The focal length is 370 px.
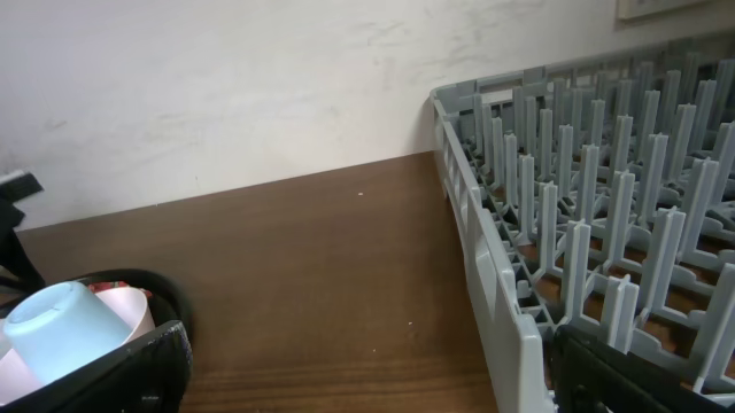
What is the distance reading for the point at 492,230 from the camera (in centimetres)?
23.3

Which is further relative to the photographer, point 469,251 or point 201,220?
point 201,220

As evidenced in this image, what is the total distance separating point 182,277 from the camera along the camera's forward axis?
0.450 meters

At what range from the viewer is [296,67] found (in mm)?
552

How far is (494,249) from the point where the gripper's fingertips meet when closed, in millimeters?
146

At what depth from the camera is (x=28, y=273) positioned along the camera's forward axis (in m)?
0.392

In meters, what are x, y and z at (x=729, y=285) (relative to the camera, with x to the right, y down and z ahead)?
(0.190, 0.042, 0.192)

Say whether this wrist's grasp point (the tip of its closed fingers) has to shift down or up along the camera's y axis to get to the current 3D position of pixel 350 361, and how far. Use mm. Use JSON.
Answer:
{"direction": "down", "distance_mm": 89}

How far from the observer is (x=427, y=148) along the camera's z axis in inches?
23.90

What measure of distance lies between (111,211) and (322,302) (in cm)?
54.6

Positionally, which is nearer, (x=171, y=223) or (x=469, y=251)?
(x=469, y=251)

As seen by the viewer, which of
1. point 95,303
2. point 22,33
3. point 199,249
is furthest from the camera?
point 22,33

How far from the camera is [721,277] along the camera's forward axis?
196 millimetres

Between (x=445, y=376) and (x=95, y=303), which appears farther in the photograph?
(x=95, y=303)

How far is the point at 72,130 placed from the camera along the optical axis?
611 millimetres

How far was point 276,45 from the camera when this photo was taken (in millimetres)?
539

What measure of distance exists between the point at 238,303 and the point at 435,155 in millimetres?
341

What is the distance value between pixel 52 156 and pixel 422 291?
2.230ft

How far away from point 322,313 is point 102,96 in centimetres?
52.0

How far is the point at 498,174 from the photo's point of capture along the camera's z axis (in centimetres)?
46.1

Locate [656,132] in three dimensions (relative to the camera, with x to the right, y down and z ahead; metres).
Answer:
(0.361, -0.090, 0.455)

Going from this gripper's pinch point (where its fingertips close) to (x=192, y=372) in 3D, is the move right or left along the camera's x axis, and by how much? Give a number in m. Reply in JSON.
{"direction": "left", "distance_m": 0.148}

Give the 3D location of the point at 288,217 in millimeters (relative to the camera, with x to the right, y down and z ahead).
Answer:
(-105, 17, 521)

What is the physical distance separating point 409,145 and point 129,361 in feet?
1.846

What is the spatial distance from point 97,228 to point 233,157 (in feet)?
0.885

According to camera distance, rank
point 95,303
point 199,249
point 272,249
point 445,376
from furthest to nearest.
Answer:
point 199,249
point 272,249
point 95,303
point 445,376

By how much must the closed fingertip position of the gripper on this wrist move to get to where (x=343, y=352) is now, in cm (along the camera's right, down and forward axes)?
(-1.6, 8.5, 20.7)
